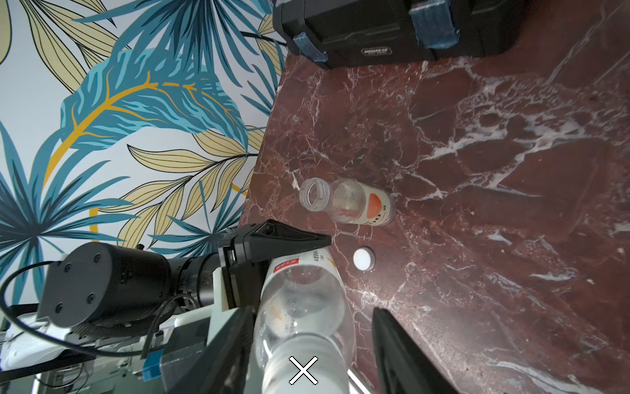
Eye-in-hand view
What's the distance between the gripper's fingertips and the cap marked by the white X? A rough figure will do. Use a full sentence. The straight-line distance between the gripper tips and the cap marked by the white X is 0.02 m.
